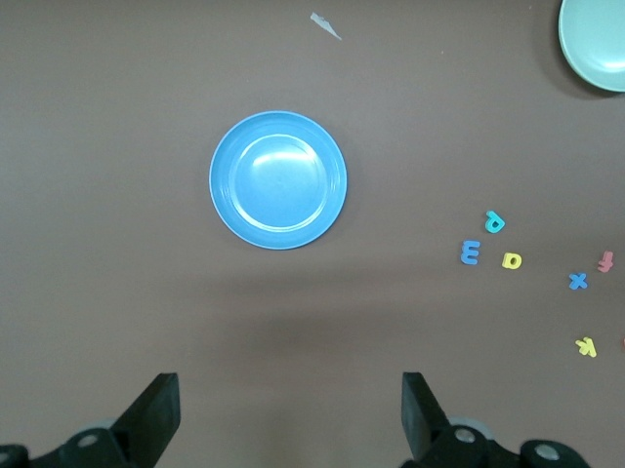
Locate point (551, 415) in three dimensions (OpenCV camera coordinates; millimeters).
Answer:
(388, 293, 617)

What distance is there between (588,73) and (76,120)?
744mm

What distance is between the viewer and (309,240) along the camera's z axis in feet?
1.826

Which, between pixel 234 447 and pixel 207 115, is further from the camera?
pixel 234 447

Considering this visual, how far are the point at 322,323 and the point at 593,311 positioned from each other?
430mm

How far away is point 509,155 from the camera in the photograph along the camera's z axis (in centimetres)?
56.4

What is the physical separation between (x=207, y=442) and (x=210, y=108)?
1.742 feet

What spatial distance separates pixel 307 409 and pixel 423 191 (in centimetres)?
39.2

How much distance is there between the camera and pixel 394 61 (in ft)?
1.790

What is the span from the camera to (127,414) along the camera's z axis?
0.385 ft

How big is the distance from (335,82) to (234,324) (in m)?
0.396

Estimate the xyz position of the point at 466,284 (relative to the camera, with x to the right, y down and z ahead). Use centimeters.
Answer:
(23.5, 7.2, 58.8)

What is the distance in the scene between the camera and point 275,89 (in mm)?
549

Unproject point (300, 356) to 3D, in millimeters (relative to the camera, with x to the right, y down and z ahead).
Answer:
(-24, 188, 600)

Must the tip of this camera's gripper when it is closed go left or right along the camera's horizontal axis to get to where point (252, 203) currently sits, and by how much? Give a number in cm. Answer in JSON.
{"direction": "left", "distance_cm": 8.3}

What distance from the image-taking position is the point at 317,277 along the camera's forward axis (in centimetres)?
58.5

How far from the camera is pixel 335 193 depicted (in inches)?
21.85

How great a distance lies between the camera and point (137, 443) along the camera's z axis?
0.116m

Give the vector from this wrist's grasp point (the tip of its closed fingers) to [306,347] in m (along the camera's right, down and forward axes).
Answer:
(-0.004, 0.111, 0.434)

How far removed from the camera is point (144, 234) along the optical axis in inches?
22.60

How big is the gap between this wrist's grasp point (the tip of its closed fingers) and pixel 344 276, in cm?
42.4

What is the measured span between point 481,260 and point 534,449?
0.527 m

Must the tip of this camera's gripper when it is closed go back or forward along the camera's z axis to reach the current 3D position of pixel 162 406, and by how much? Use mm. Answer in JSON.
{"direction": "back", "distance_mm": 30}

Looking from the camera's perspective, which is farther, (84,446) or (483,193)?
(483,193)

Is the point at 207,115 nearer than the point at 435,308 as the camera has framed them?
Yes
